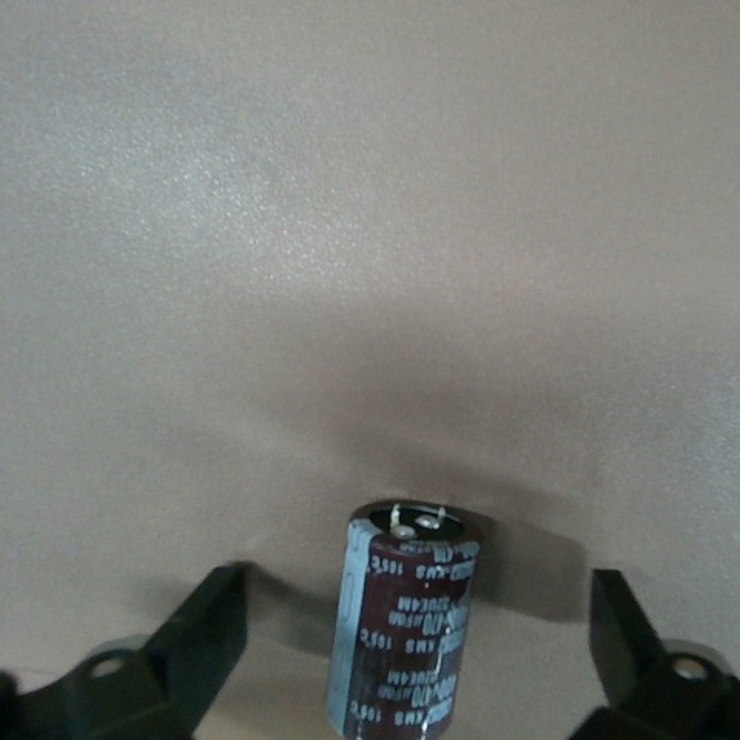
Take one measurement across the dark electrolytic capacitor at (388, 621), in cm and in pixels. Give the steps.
Actual size ≈ 2.7 cm
Endpoints: (338, 615), (464, 631)
Size in pixels = √((464 - 338)² + (631 - 615)²) = 127 px
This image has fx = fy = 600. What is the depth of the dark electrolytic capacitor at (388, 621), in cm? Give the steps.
Distance from the camera = focal length · actual size / size in pixels = 600 · 2.7 / 127 = 12.8 cm
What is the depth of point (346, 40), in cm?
13.3
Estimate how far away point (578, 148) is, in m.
0.139
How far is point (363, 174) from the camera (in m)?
0.137
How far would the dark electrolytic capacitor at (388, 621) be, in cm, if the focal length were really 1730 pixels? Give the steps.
Distance from the camera = focal length · actual size / size in pixels = 1730 · 2.7 / 127 = 36.8 cm
